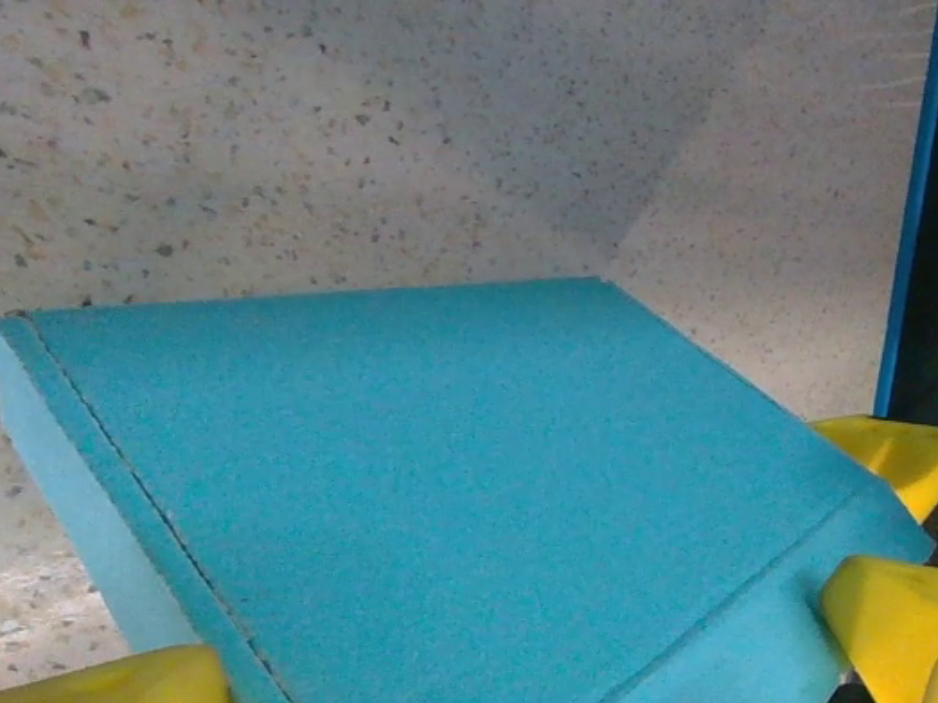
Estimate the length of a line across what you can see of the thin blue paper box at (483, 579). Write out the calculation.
Physical span ≈ 20.8 cm
Endpoints: (107, 601), (923, 554)
Span in pixels = √((923 − 107)² + (601 − 554)²) = 817 px
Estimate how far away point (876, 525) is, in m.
0.196
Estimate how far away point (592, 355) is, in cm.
22.4
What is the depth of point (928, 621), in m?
0.140
